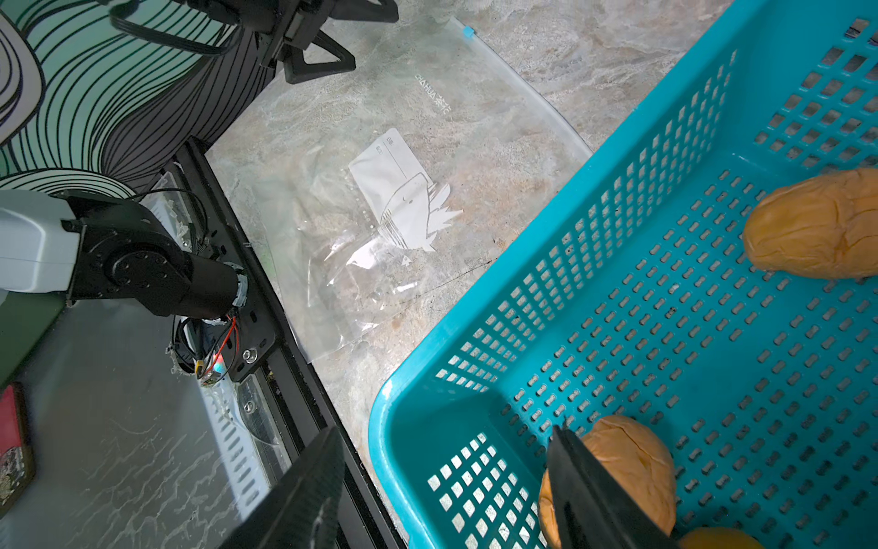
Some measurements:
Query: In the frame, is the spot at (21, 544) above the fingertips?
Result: No
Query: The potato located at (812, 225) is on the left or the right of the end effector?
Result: Right
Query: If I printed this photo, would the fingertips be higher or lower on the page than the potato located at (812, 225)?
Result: Lower
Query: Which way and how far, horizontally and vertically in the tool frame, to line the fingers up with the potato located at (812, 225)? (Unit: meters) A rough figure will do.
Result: Right 0.21 m, then up 0.03 m
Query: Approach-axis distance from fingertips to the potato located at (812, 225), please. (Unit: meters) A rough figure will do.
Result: Around 0.11 m
